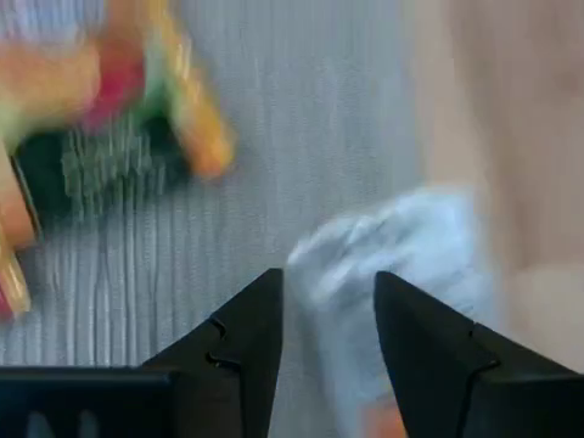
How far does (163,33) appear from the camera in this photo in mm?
121

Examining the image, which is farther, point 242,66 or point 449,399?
point 242,66

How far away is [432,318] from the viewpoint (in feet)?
0.250

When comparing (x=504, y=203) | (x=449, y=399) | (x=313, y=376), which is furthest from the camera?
(x=504, y=203)

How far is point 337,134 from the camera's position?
134 millimetres

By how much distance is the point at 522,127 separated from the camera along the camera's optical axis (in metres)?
0.160

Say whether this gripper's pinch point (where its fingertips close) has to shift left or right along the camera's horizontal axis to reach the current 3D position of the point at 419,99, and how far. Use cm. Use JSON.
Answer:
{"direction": "right", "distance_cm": 3.5}

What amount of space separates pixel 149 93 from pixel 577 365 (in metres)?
0.175

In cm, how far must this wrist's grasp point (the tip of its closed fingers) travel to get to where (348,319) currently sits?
1.6

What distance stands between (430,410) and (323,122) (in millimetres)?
93

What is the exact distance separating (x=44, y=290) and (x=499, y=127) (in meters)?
0.165

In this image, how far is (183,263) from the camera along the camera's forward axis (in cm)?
11.1

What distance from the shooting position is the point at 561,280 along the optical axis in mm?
148

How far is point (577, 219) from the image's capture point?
0.516 feet

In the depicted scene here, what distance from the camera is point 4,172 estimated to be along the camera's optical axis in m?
0.101

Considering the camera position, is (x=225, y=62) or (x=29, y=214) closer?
(x=29, y=214)

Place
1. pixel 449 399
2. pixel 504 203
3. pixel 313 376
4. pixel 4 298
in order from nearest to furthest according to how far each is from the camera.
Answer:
pixel 449 399 → pixel 4 298 → pixel 313 376 → pixel 504 203

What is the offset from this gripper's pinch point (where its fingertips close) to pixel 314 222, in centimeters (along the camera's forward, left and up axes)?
(1.6, 0.5, 1.9)

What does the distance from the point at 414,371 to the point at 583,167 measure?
0.142 metres

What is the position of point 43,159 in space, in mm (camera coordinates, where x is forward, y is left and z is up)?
(104, 65, 16)

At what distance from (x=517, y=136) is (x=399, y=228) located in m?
0.072

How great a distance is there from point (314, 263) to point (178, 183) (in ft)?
0.154

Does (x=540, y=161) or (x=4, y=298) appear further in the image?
(x=540, y=161)

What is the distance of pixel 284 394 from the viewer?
4.36 inches

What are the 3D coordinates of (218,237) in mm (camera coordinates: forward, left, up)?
(115, 21, -6)

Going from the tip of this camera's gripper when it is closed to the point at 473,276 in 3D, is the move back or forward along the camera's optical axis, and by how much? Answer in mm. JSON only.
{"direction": "forward", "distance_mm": 27}

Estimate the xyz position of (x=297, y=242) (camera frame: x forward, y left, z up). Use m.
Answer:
(0.122, -0.002, -0.007)
